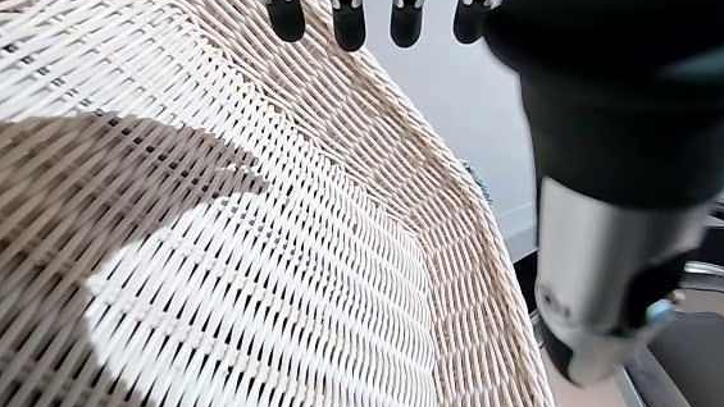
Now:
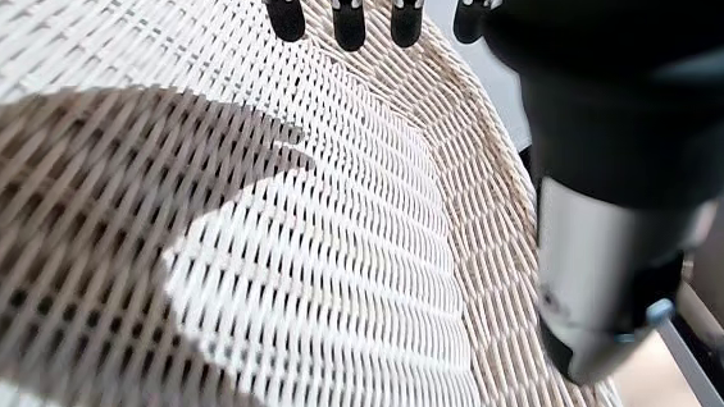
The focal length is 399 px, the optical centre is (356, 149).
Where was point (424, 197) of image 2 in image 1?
[412, 317]
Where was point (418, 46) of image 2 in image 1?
[419, 154]
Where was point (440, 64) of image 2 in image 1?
[440, 172]
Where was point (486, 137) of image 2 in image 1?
[484, 252]
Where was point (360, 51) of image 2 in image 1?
[360, 154]
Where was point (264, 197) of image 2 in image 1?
[231, 332]
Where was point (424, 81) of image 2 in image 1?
[423, 186]
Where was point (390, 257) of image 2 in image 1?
[364, 398]
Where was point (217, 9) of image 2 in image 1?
[218, 117]
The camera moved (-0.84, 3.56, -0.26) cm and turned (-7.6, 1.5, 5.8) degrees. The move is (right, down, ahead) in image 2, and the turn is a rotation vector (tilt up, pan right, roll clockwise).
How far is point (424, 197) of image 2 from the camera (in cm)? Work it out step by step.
Same point in image 1: (412, 317)
Lens distortion: small
Without the rotation = (412, 317) rotated by (7.6, -1.5, -5.8) degrees = (412, 252)
Disparity in y = 252 - 197 = 55 px
Pixels from centre = 252 - 149 = 103 px
Depth = (focal length · move down - pixels from centre · move ahead) / disparity = (399 · 3.56 - 103 · (-0.26)) / 55 = (1420.44 - (-26.78)) / 55 = 1447.22 / 55 = 26.3 cm
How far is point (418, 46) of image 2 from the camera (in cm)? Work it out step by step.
Same point in image 1: (419, 154)
Lens distortion: small
Without the rotation = (419, 154) rotated by (7.6, -1.5, -5.8) degrees = (406, 95)
Disparity in y = 95 - 46 = 49 px
Pixels from centre = 95 - 149 = -54 px
Depth = (focal length · move down - pixels from centre · move ahead) / disparity = (399 · 3.56 - (-54) · (-0.26)) / 49 = (1420.44 - 14.04) / 49 = 1406.4 / 49 = 28.7 cm
